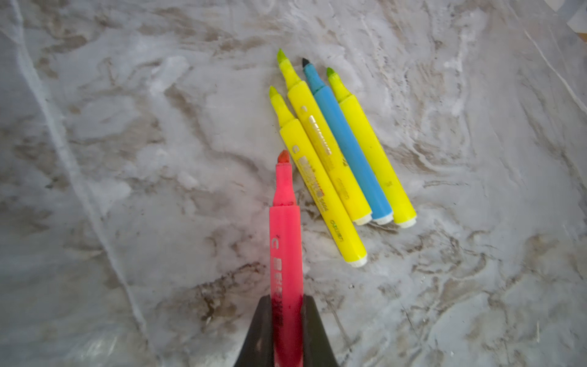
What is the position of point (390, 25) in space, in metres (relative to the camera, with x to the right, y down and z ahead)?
(0.091, -0.141, 0.187)

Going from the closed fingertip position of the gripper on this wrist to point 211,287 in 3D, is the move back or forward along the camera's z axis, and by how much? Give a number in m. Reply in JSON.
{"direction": "forward", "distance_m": 0.024}

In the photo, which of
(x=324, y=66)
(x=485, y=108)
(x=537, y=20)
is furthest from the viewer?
(x=537, y=20)

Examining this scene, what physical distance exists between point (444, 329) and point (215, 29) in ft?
0.875

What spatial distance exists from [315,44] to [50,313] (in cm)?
21.7

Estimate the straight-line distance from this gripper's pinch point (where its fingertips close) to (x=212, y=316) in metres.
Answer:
0.050

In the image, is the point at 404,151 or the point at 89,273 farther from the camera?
the point at 404,151

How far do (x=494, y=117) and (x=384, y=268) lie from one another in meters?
0.201

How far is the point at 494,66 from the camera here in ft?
0.744

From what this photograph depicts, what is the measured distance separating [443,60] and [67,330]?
33.2 centimetres

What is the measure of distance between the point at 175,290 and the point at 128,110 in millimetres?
98

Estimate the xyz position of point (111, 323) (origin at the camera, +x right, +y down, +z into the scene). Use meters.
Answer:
(-0.089, 0.061, 0.103)

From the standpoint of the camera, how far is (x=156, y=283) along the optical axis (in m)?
0.110

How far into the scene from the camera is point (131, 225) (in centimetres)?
11.0

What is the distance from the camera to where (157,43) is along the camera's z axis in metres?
0.126

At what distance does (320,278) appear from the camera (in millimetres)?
138

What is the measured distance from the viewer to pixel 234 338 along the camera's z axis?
4.65 inches

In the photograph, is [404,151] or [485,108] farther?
[485,108]

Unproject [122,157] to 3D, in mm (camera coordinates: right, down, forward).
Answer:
(-92, -18, 113)

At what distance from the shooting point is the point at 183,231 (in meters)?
0.117

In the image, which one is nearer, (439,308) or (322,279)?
(322,279)

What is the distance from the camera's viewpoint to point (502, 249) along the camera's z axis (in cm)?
19.3

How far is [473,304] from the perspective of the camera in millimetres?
174

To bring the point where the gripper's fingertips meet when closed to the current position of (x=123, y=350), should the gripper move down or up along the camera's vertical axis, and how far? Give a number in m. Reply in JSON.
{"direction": "down", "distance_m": 0.023}

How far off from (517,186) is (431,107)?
0.410ft

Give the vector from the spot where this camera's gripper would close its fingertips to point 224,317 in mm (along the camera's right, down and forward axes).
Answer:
(-37, 16, 24)

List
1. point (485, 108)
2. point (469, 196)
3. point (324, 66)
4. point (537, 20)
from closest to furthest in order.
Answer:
1. point (324, 66)
2. point (469, 196)
3. point (485, 108)
4. point (537, 20)
